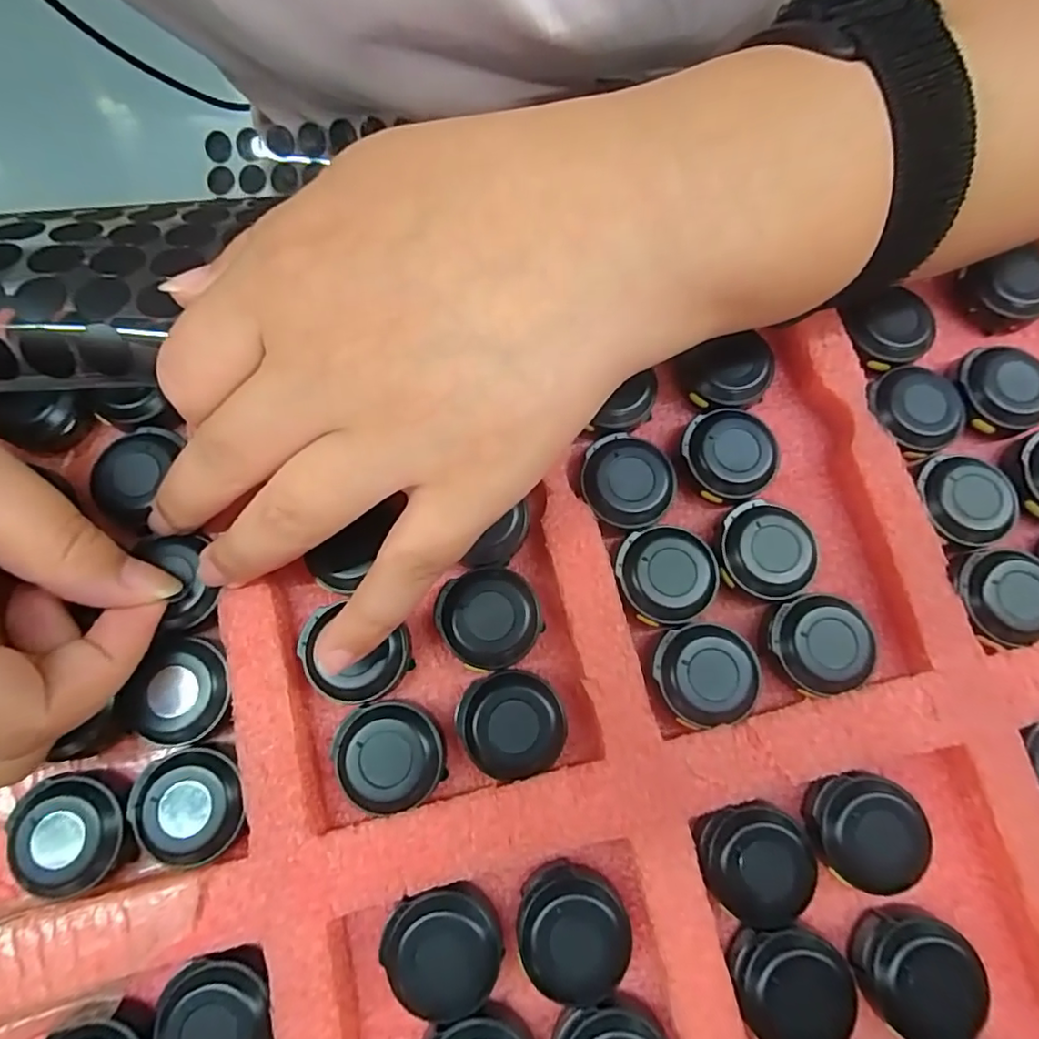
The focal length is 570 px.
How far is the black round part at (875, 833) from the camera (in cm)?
15.8
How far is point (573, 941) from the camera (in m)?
0.146
